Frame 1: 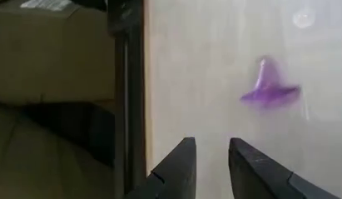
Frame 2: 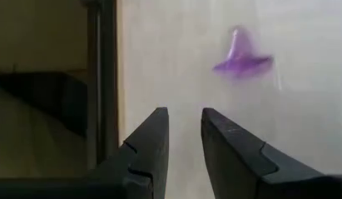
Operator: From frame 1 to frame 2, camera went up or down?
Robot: Down
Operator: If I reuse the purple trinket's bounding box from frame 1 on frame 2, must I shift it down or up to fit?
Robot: Up
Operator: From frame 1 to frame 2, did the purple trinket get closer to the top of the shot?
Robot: Yes
